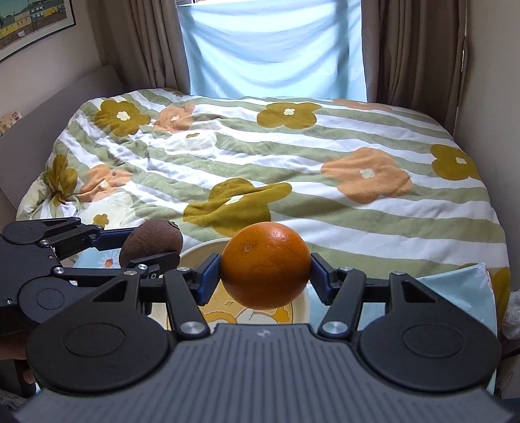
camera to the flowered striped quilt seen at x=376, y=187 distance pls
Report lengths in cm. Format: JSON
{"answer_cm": 63}
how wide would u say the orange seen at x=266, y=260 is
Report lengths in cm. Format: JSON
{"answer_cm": 5}
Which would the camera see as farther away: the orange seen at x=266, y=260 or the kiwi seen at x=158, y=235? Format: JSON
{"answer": "kiwi"}
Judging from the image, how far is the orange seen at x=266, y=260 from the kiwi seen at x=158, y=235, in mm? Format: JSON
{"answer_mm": 113}
